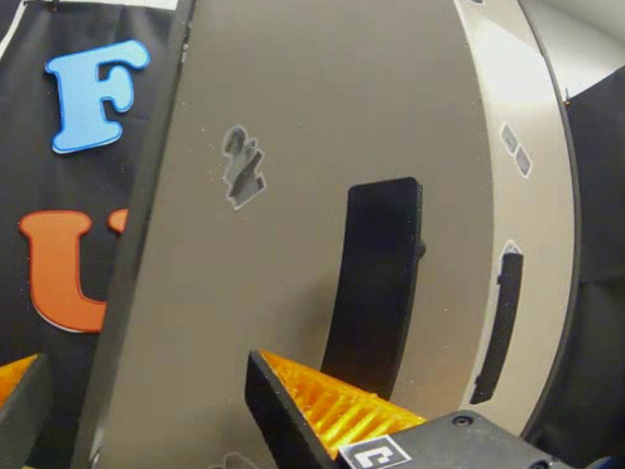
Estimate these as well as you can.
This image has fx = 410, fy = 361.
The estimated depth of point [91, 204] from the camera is 748 millimeters.
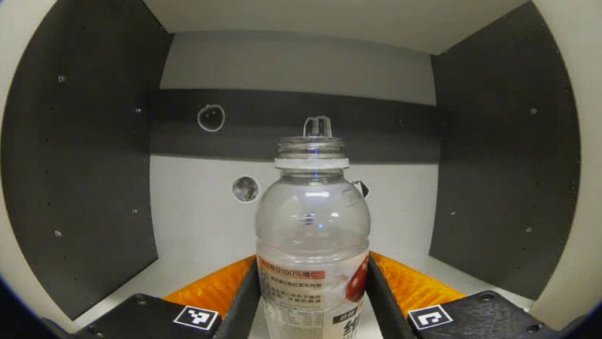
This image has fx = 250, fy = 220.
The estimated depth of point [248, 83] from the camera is 331 millimeters.
